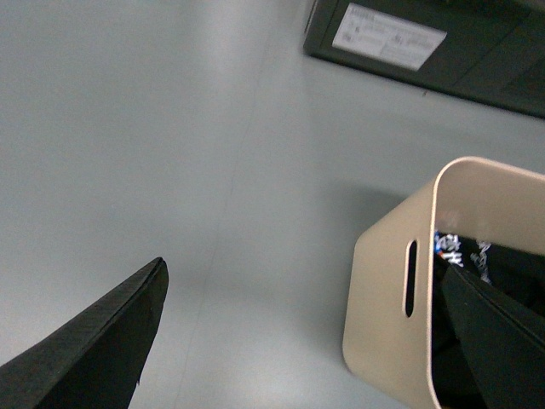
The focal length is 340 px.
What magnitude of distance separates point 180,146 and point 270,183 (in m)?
0.157

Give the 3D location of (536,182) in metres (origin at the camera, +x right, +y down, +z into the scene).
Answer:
(0.274, -0.028, 0.350)

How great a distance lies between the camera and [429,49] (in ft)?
1.911

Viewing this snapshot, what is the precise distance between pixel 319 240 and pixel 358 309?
0.400 feet

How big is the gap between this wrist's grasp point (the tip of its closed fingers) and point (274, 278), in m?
0.404

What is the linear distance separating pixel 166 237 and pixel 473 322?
45.5cm

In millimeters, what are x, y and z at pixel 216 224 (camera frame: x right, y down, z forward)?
(-83, 23, 511)

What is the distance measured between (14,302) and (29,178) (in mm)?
176

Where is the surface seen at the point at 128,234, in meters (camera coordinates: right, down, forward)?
(-0.207, 0.036, 0.487)

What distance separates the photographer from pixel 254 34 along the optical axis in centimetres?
65.0

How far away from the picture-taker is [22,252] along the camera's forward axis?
45.9 centimetres

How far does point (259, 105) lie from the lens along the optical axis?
59.6 cm

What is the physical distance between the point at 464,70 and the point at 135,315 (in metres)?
0.707

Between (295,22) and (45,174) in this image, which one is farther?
(295,22)

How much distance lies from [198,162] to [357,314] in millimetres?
328

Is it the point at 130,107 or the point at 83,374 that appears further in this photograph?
the point at 130,107

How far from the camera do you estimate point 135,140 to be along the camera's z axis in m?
0.538

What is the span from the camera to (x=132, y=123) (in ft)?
1.797

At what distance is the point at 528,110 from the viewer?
0.670 meters

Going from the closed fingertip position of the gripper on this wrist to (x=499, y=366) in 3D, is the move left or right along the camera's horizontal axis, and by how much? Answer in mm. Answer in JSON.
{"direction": "right", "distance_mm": 43}

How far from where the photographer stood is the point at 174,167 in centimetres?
53.2

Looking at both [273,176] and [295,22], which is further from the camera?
[295,22]

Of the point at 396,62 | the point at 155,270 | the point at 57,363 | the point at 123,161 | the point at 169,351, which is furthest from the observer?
the point at 396,62

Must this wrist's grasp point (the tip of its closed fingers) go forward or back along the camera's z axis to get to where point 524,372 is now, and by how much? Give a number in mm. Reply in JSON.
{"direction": "back", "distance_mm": 29}

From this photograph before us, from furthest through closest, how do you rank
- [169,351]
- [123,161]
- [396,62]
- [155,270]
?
[396,62] > [123,161] > [169,351] > [155,270]

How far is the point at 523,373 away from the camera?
73mm

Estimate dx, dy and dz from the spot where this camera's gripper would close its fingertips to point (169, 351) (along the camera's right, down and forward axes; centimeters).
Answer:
(-14.5, 16.7, 34.0)
